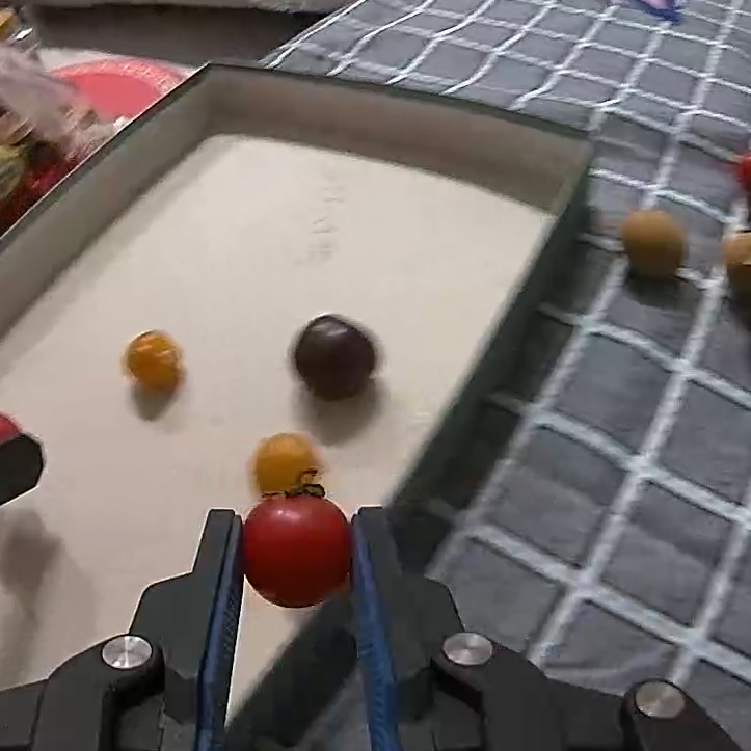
1. If the red tomato near (298, 539) tows the orange near (154, 356) behind it, which way is the pair heading in the image, right or left?
right
2. Would a camera move just long enough to touch the orange near (154, 356) be too short to touch the red tomato near (298, 539)?
no
3. If the arm drove the camera straight at either of the red tomato near (298, 539) or the orange near (154, 356) at the same speed, which would leave less time to stop before impact?
the red tomato
4. For someone facing the camera, would it be right to tell them the dark purple fruit near (333, 356) is on their left compared to the orange near (154, 356)?
yes
